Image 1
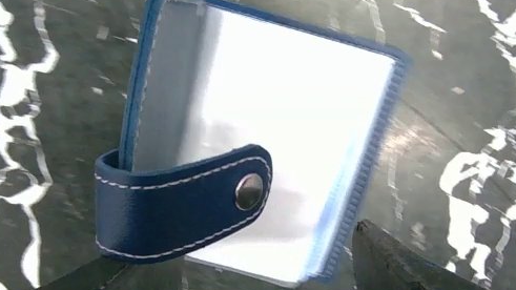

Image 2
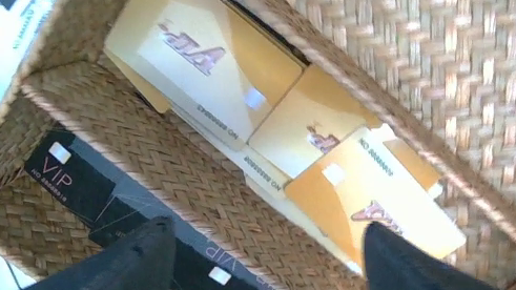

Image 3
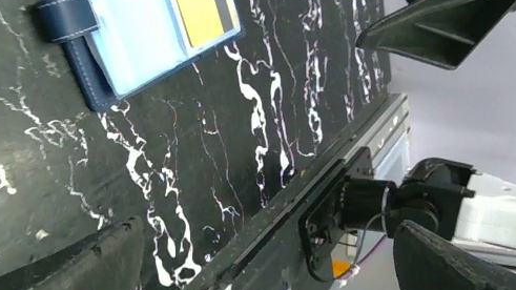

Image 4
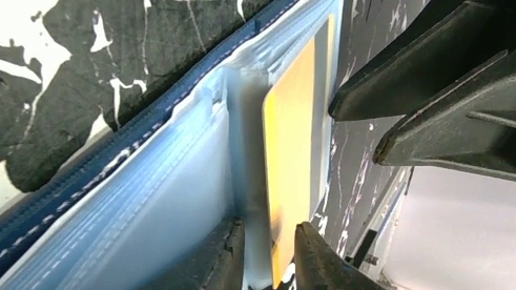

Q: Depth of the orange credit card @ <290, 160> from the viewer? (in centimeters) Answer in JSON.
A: {"answer_cm": 14.8}
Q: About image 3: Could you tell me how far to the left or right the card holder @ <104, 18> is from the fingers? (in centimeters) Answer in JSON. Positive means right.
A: {"right_cm": -9.0}
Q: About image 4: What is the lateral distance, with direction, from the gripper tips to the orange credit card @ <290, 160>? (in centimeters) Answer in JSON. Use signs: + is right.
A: {"right_cm": 0.8}
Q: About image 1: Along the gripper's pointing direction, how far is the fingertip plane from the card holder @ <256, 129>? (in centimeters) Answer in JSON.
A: {"answer_cm": 4.9}
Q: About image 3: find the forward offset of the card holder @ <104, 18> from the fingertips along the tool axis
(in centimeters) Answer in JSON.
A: {"answer_cm": 14.2}
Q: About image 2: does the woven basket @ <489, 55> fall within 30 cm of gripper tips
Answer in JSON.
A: {"answer": true}
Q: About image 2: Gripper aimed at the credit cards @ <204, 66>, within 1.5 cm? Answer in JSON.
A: {"answer": false}
